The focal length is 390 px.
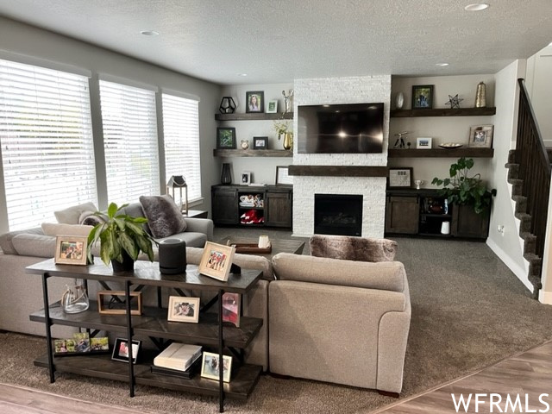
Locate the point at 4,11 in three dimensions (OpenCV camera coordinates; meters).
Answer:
(-2.25, -1.62, 3.26)

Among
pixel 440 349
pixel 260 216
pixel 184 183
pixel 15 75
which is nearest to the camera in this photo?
pixel 440 349

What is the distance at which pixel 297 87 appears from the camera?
6.48 meters

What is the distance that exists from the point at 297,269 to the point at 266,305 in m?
0.29

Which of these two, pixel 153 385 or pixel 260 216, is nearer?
pixel 153 385

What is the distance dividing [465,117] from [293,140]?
2789mm

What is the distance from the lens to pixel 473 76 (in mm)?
6164

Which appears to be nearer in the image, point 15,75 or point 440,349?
point 440,349

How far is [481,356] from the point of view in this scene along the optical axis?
9.32 ft

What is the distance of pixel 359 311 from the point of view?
229 cm

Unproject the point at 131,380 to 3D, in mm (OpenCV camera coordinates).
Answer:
(-860, 1035, 2346)

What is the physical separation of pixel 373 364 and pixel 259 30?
304 cm

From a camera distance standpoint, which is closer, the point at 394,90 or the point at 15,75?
the point at 15,75

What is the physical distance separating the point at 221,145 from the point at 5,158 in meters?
4.25

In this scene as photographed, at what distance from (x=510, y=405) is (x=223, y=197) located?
5.59 m

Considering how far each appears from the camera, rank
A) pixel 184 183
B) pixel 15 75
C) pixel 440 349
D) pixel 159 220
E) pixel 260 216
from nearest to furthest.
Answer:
pixel 440 349 → pixel 15 75 → pixel 159 220 → pixel 184 183 → pixel 260 216

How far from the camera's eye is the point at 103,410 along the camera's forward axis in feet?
7.34

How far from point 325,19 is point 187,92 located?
3.43 metres

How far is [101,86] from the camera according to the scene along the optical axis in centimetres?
455

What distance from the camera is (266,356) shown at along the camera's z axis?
2.51 meters

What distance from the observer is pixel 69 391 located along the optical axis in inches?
94.8

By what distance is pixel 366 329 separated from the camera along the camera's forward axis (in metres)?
2.30

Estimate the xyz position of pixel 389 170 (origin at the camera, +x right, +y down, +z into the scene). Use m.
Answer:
(1.85, -0.60, 6.41)
